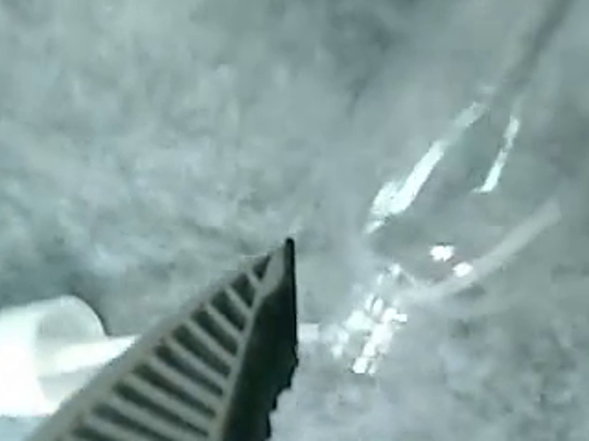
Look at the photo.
Range to pixel (536,423)? Use millimeters. Number only. 169
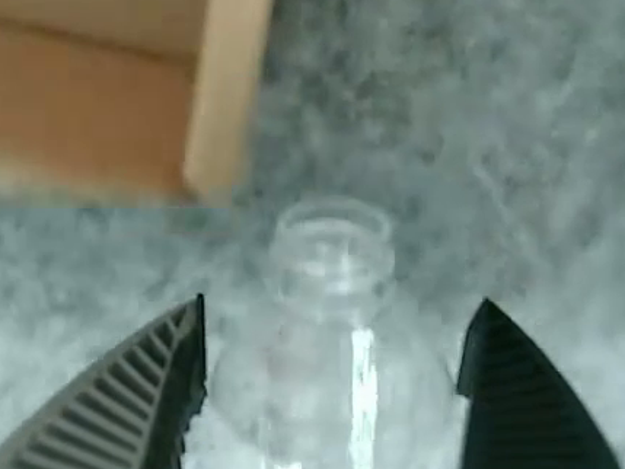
Range to pixel (155,353)? Use millimeters. Number only. 102
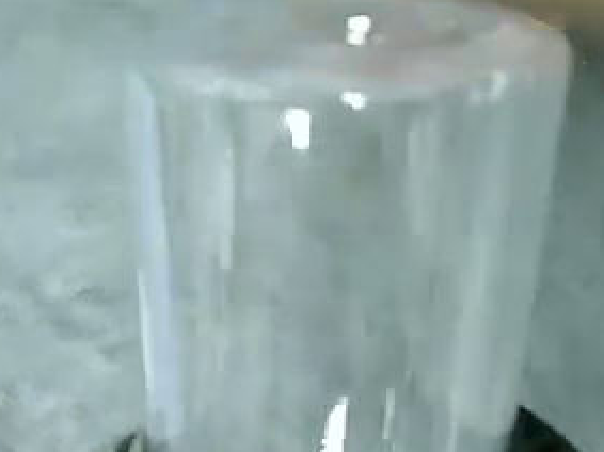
Range to pixel (566,374)? Use millimeters. Number only. 217
